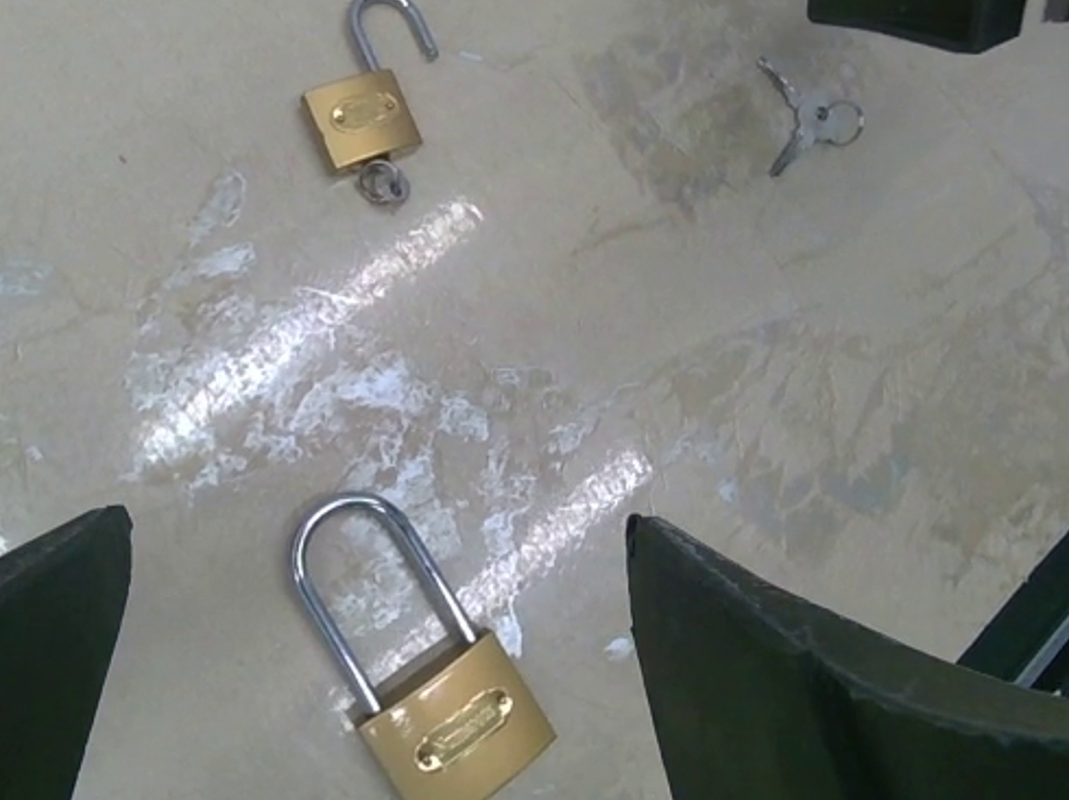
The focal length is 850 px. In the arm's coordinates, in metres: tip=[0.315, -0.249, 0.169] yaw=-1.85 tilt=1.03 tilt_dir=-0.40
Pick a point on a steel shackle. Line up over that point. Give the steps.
Steel shackle: at (391, 517)
Spot straight below the gripper: (302, 540)
Offset right in the picture ≈ 0.032 m
Offset up in the picture ≈ 0.008 m
Picture right, in the arm's axes = (cos(yaw), sin(yaw)) = (cos(-1.85), sin(-1.85)) = (-0.276, -0.961)
Picture up, in the arm's axes = (-sin(yaw), cos(yaw)) = (0.961, -0.276)
Move = offset right × picture right + offset up × picture up = 0.032 × (-0.276, -0.961) + 0.008 × (0.961, -0.276) = (-0.001, -0.033) m
Target = tip + move = (0.315, -0.249) + (-0.001, -0.033) = (0.314, -0.282) m
Distance to move = √((-0.001)² + (-0.033)²) = 0.033 m
Lined up to begin with (within 0.02 m)? 0.033 ≥ 0.02, so no
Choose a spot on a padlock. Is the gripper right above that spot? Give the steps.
Padlock: at (463, 724)
Spot straight below the gripper: (302, 540)
Offset right in the picture ≈ 0.055 m
Offset up in the picture ≈ -0.062 m
Picture right, in the arm's axes = (cos(yaw), sin(yaw)) = (cos(-1.85), sin(-1.85)) = (-0.276, -0.961)
Picture up, in the arm's axes = (-sin(yaw), cos(yaw)) = (0.961, -0.276)
Move = offset right × picture right + offset up × picture up = 0.055 × (-0.276, -0.961) + (-0.062) × (0.961, -0.276) = (-0.075, -0.036) m
Target = tip + move = (0.315, -0.249) + (-0.075, -0.036) = (0.240, -0.285) m
Distance to move = √((-0.075)² + (-0.036)²) = 0.083 m
Lined up (within 0.02 m)? 0.083 ≥ 0.02, so no
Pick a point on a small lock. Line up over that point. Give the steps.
Small lock: at (361, 114)
Spot straight below the gripper: (302, 540)
Offset right in the picture ≈ 0.017 m
Offset up in the picture ≈ 0.152 m
Picture right, in the arm's axes = (cos(yaw), sin(yaw)) = (cos(-1.85), sin(-1.85)) = (-0.276, -0.961)
Picture up, in the arm's axes = (-sin(yaw), cos(yaw)) = (0.961, -0.276)
Move = offset right × picture right + offset up × picture up = 0.017 × (-0.276, -0.961) + 0.152 × (0.961, -0.276) = (0.141, -0.058) m
Target = tip + move = (0.315, -0.249) + (0.141, -0.058) = (0.456, -0.307) m
Distance to move = √(0.141² + (-0.058)²) = 0.152 m
Lined up to begin with (within 0.02 m)? 0.152 ≥ 0.02, so no
